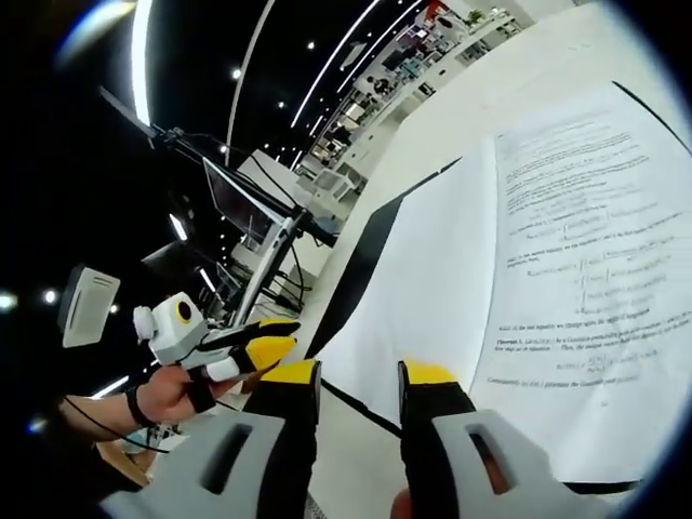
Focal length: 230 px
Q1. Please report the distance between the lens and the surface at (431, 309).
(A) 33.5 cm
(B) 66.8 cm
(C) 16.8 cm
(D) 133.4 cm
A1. (C)

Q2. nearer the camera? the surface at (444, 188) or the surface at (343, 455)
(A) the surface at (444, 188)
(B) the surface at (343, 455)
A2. (B)

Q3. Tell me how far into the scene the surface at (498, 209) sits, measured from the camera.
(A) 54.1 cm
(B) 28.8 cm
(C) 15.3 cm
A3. (C)

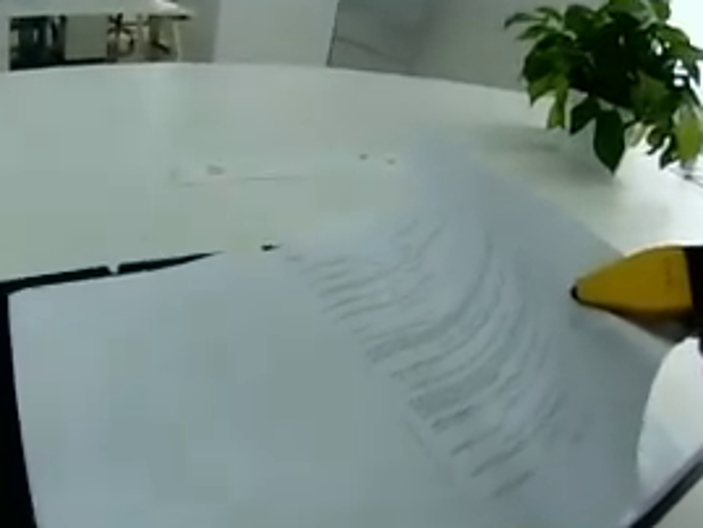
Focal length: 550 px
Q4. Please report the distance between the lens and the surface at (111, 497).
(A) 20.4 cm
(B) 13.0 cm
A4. (A)

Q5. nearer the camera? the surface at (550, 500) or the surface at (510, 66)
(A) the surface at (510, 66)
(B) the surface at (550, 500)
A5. (B)

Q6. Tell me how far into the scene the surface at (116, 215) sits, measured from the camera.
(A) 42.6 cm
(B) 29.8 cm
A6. (A)

